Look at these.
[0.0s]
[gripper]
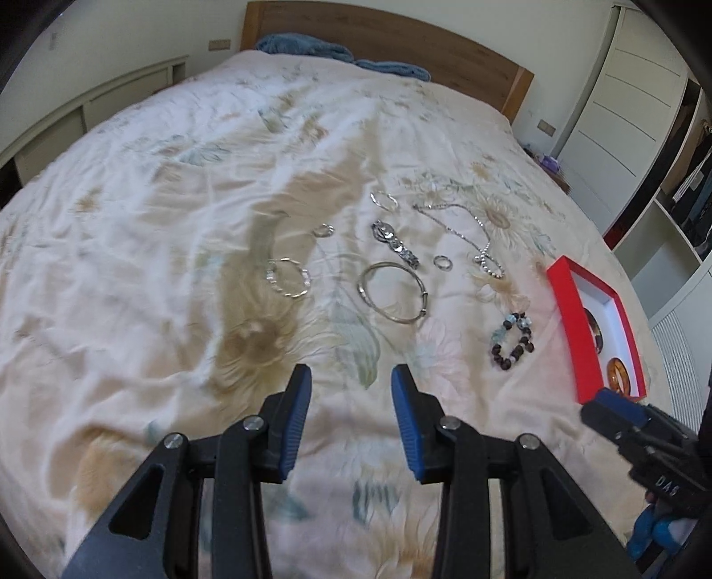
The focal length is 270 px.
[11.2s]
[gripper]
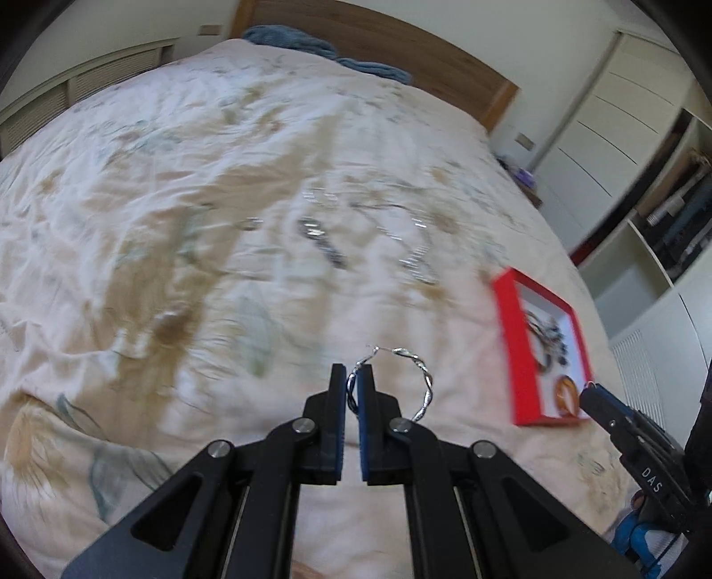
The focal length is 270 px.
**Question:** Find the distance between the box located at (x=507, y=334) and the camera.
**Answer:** 11.6 inches

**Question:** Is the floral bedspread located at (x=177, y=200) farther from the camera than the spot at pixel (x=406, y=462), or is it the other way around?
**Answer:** The floral bedspread located at (x=177, y=200)

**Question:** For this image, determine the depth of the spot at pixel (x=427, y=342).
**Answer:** 10.2 inches

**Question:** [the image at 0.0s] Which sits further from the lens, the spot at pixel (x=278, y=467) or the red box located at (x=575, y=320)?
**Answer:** The red box located at (x=575, y=320)

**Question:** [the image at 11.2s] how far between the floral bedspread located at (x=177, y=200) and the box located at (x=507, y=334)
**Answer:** 15.5 inches

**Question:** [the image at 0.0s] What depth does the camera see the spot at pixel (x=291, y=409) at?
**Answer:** 3.5 inches

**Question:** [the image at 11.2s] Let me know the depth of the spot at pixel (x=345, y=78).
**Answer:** 34.7 inches

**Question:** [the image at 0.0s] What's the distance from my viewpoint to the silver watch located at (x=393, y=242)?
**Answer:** 11.6 inches

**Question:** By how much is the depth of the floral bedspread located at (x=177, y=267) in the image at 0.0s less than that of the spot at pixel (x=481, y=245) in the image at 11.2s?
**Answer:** 8.4 inches

